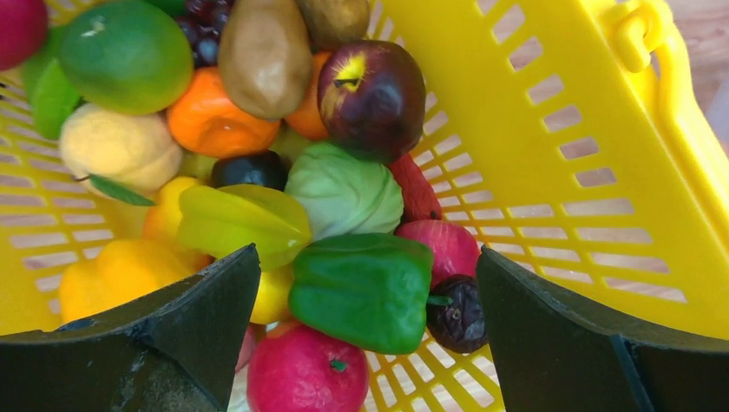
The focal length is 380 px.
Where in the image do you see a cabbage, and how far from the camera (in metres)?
[344, 190], 0.257 metres

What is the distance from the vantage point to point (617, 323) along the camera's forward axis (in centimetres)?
7.5

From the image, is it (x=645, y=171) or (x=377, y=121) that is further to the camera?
(x=377, y=121)

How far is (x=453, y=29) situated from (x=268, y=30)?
10.8 cm

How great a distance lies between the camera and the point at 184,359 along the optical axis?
0.287ft

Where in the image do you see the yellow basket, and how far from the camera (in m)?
[518,84], 0.181 m

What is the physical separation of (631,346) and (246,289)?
11.1 centimetres

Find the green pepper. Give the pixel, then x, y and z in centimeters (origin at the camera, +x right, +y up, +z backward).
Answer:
(365, 292), at (0.1, -4.9, -21.2)

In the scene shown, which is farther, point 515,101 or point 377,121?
point 377,121

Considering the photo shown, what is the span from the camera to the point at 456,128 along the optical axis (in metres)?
0.251

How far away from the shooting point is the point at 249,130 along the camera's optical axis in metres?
0.291

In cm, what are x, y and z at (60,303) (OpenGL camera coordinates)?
(-17.3, -5.5, -21.3)

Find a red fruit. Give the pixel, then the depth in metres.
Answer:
[304,375], 0.215 metres

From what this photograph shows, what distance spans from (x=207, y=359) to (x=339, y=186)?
0.549 feet

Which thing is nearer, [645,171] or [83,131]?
[645,171]

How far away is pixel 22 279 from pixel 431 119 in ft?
0.892

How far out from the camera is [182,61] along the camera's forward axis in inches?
9.75

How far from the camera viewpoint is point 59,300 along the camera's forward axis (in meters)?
0.215

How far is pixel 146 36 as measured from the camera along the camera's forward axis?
227 mm

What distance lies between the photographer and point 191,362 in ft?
0.298

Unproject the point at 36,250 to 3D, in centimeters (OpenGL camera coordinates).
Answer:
(-20.4, -2.8, -23.5)
